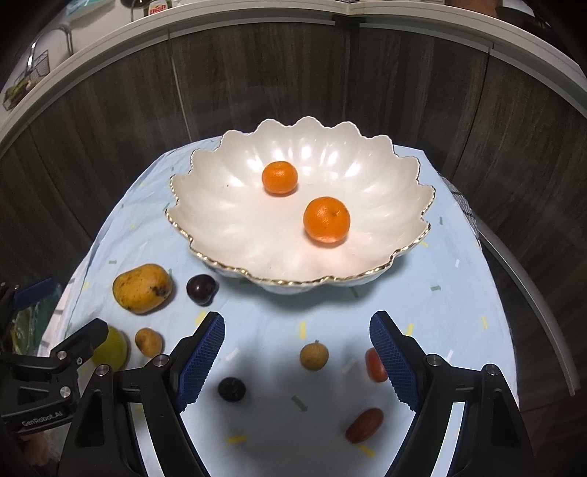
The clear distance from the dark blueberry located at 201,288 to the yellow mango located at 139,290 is 18 millimetres.
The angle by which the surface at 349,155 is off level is 49 degrees.
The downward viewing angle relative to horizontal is 48 degrees.
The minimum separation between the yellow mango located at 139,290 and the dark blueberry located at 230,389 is 92 millimetres.
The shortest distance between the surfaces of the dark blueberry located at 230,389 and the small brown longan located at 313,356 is 47 millimetres.
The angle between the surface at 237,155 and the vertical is 34 degrees.
